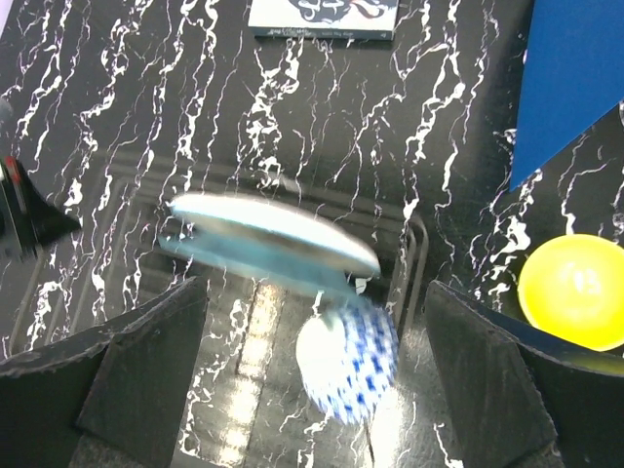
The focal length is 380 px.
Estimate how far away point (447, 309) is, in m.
0.121
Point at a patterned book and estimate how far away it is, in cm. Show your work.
Location: (280, 19)
Edges: (249, 19), (395, 19)
Size in pixels = 395 − 249 = 146 px
Real size ≈ 19.7 cm
Distance = focal length × real size ÷ size in pixels = 380 × 19.7 ÷ 146 = 51.3 cm
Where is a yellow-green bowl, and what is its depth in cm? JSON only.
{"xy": [570, 283], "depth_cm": 39.7}
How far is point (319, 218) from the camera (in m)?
0.485
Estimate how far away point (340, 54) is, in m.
0.512
